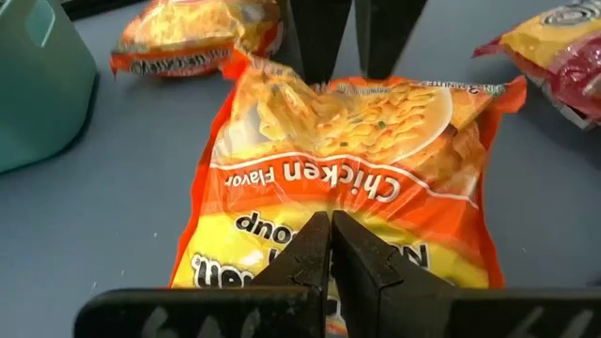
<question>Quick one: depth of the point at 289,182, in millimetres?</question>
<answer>105 mm</answer>
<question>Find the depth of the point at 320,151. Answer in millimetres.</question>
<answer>111 mm</answer>
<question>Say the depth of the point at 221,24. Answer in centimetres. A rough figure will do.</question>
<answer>20 cm</answer>
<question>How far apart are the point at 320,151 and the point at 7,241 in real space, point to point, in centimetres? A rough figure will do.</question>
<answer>18 cm</answer>
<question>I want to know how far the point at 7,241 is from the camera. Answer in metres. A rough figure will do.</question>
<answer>0.16 m</answer>
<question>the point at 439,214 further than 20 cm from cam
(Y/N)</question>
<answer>N</answer>
